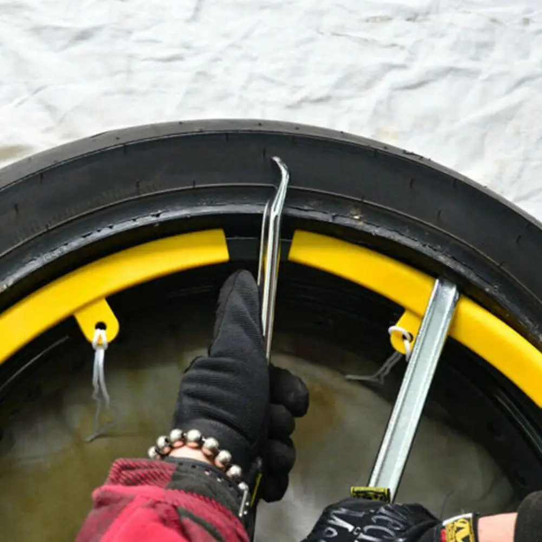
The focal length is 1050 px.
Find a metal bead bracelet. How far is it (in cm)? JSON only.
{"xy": [198, 444], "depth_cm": 69.8}
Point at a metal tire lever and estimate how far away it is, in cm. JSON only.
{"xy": [268, 278], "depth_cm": 76.5}
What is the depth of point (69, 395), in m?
0.845
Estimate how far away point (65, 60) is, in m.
0.981
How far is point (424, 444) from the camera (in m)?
0.870
